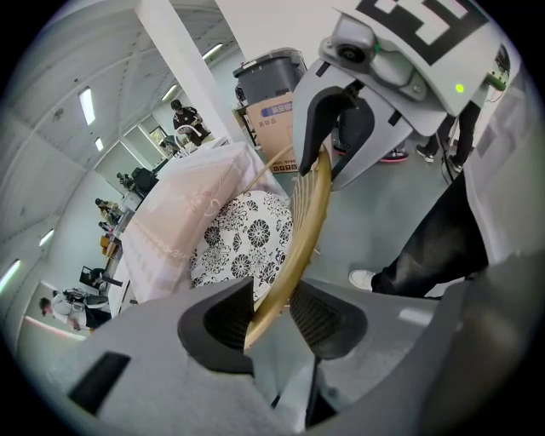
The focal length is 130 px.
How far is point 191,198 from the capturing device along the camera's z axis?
34.4 centimetres

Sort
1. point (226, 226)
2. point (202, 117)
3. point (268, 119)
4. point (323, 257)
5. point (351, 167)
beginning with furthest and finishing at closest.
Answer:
point (202, 117)
point (268, 119)
point (323, 257)
point (226, 226)
point (351, 167)

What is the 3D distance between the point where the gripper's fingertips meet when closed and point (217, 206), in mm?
321

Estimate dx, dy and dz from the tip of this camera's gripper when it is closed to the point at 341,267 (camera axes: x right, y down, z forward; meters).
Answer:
(0.388, 0.251, 0.556)

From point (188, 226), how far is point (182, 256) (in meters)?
0.083

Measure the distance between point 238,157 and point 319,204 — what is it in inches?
15.65

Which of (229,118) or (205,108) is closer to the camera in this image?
(205,108)

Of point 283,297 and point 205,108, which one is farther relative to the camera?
point 205,108

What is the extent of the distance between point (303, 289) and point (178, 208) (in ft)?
1.361

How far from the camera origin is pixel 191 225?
0.302 metres

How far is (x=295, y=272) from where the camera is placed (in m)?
0.086

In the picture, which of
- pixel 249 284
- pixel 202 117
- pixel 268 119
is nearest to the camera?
pixel 249 284

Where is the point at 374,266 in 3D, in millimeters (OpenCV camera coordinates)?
(578, 289, 594)

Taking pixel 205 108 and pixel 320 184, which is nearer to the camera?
pixel 320 184

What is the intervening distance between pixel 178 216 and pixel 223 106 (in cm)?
135.0

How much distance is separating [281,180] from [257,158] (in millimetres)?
781

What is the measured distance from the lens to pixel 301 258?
0.090 m

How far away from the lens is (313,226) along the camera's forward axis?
0.291 ft

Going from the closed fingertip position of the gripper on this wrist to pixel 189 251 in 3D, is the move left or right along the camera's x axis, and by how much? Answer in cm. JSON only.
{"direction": "left", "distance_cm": 23.1}

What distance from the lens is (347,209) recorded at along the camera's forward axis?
848 millimetres

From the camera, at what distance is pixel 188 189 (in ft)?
1.260

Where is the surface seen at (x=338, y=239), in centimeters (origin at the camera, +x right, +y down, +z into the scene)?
(42.0, 15.5, 76.5)

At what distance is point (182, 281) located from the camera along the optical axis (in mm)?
288

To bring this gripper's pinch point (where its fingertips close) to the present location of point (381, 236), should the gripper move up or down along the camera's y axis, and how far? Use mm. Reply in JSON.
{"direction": "down", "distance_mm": 77}

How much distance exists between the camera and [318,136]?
11.1 centimetres

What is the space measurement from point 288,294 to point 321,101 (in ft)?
0.518

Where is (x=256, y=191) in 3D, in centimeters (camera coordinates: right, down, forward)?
(-5.7, -8.6, 44.5)
